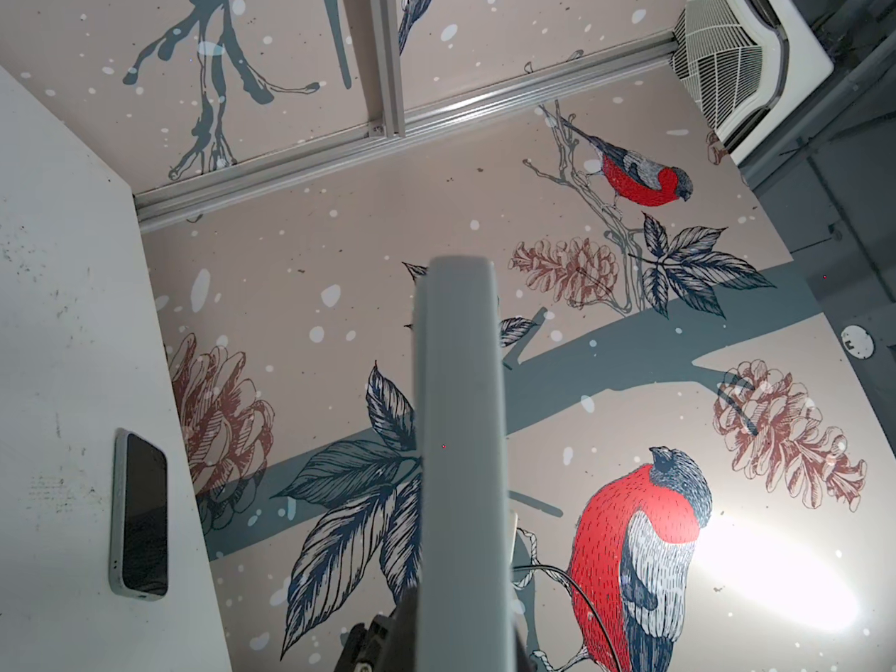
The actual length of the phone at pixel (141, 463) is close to 150 millimetres.
